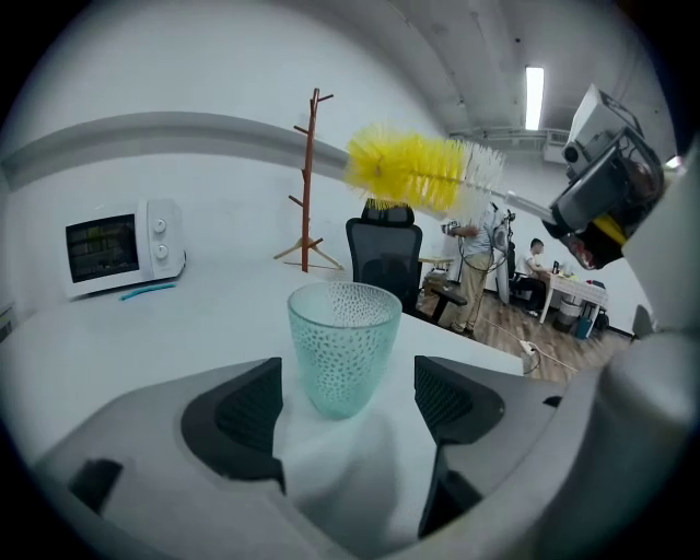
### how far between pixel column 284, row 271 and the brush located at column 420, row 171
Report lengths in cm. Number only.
56.3

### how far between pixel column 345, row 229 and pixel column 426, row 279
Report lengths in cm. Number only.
203.5

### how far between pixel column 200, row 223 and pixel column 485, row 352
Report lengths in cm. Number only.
111.1

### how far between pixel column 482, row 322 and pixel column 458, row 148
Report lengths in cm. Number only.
246.4

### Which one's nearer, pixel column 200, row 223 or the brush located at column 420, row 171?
brush located at column 420, row 171

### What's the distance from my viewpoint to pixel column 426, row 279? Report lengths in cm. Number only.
274.5

